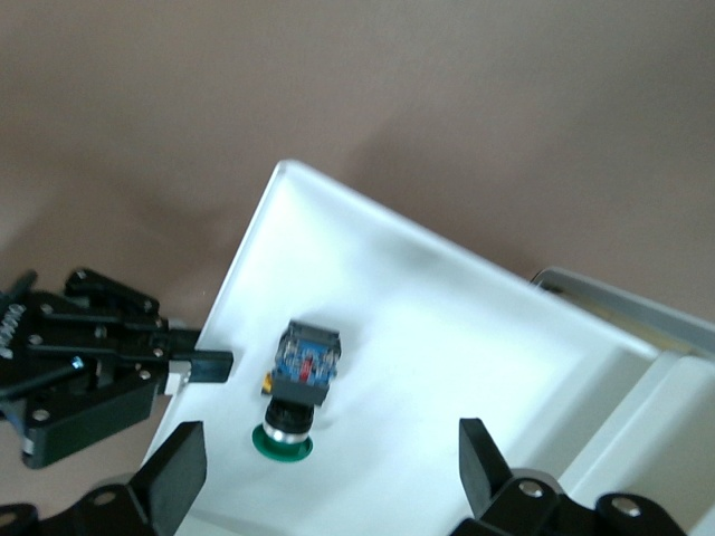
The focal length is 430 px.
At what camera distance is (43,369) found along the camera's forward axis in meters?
0.21

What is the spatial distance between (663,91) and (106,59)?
16.96 inches

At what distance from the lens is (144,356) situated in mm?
244

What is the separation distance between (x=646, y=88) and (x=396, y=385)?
308 mm

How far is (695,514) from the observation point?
19.9cm

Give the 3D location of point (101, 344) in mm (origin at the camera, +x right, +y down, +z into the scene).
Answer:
(-140, 41, 232)

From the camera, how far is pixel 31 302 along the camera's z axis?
231 mm

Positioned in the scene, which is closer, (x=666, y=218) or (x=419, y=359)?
(x=419, y=359)

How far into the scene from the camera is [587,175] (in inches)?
13.94

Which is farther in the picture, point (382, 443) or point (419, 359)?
point (382, 443)

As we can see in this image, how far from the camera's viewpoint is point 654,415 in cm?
23.9

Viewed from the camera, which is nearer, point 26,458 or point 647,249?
point 26,458

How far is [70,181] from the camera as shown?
0.33 meters

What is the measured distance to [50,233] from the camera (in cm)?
33.8

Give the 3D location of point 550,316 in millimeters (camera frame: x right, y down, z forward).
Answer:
(129, 32, 292)

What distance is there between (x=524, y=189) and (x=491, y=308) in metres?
0.12

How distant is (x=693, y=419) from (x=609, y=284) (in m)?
0.18
